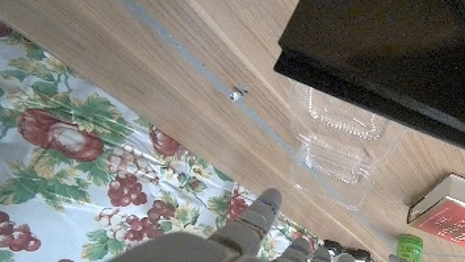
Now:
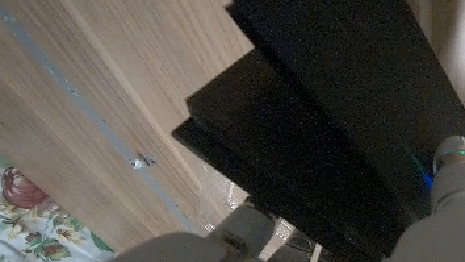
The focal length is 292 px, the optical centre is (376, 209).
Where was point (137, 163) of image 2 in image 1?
[234, 96]
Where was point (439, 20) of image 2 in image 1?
out of view
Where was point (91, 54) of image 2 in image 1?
[181, 3]
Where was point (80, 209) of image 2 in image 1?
[203, 149]
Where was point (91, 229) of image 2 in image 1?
[213, 165]
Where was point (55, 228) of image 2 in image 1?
[191, 168]
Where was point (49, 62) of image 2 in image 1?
[154, 23]
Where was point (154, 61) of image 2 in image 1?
out of view
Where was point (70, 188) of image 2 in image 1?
[193, 133]
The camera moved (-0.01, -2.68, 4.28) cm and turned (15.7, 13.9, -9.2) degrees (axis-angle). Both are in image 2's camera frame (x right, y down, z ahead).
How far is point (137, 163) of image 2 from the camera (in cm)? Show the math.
In image 1: (234, 96)
Lens distortion: small, but non-square pixels can throw off triangulation
Estimated depth ≈ 35.5 cm
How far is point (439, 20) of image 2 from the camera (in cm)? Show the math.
In image 1: out of view, so can't triangulate
Estimated depth ≈ 17.6 cm
